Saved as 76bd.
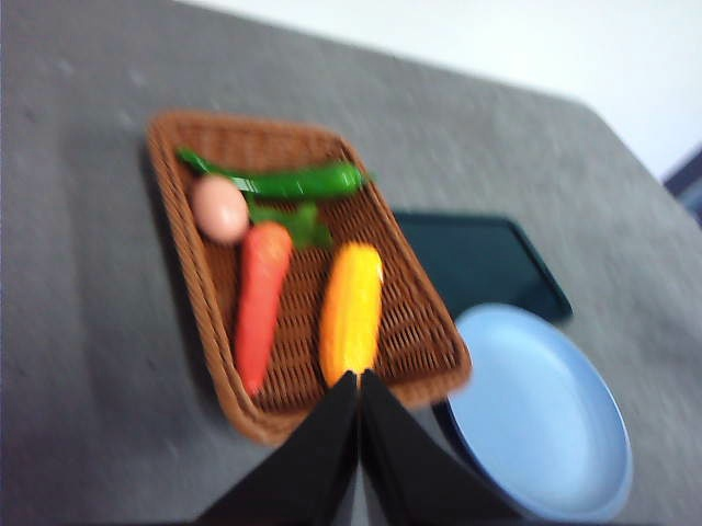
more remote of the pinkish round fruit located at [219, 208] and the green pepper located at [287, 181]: green pepper
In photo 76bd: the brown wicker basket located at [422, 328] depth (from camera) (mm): 410
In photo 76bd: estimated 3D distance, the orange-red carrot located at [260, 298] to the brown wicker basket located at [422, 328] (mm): 136
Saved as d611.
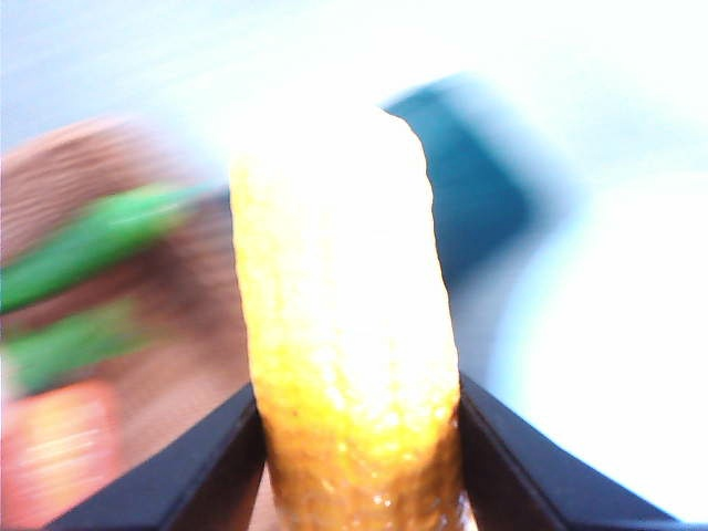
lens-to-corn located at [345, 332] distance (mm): 87
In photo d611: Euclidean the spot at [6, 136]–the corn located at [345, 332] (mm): 373
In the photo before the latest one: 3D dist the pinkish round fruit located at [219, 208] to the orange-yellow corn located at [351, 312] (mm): 132
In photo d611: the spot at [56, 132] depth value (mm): 292
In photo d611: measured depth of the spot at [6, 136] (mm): 350
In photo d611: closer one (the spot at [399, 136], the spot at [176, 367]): spot at [399, 136]
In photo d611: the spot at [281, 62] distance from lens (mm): 440
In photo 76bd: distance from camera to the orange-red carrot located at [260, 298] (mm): 366
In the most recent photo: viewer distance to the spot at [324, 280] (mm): 88
